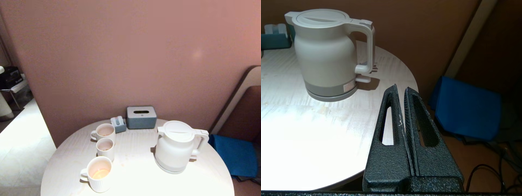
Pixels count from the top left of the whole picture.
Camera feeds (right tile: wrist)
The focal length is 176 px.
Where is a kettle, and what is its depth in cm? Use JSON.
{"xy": [328, 54], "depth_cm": 34.9}
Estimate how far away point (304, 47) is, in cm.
33.7
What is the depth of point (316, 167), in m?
0.300
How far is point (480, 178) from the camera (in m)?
0.535
